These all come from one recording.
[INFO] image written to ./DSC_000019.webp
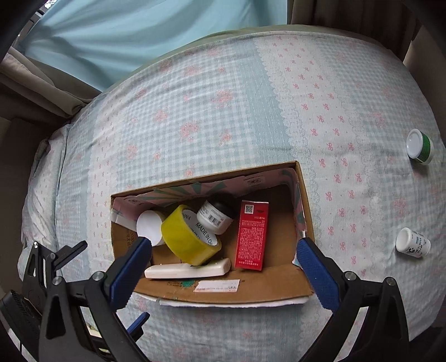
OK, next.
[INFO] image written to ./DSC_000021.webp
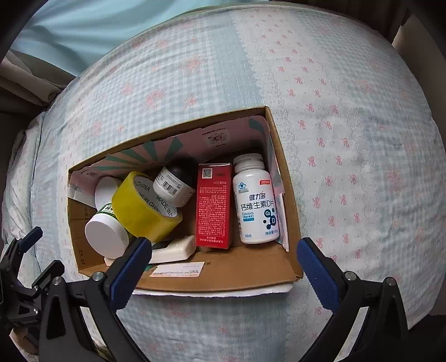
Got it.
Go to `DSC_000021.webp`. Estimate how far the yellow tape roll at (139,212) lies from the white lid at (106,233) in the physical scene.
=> 6.5 centimetres
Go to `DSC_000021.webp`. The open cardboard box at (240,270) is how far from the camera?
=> 14.9 centimetres
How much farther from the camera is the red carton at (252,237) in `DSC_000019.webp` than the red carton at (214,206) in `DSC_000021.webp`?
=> 3.8 centimetres
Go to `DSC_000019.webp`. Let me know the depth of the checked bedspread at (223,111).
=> 31.3 centimetres
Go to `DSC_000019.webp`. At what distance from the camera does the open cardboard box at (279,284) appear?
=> 17.3 centimetres
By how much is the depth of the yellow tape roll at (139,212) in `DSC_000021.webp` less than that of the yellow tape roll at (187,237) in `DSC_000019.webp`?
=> 4.9 centimetres
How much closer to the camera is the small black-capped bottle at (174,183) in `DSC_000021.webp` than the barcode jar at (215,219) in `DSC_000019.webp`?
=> 3.9 centimetres
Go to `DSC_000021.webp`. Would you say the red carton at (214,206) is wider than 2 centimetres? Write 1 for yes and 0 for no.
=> 1
